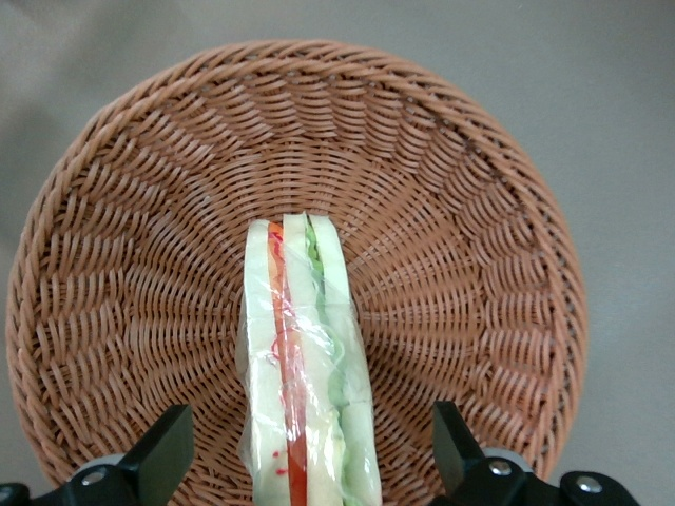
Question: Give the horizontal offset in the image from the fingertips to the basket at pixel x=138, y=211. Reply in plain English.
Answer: About 0.110m left, I think.

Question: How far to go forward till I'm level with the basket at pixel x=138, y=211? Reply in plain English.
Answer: Approx. 0.098m.

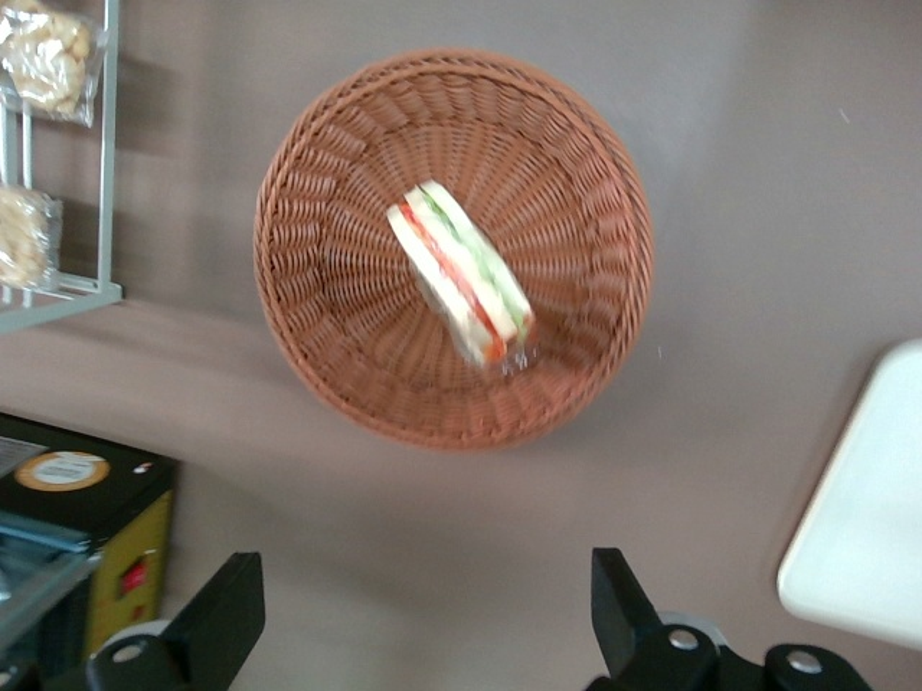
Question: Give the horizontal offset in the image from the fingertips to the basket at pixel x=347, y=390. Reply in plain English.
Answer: About 0.081m left, I think.

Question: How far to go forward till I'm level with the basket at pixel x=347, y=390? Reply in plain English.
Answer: Approx. 0.290m.

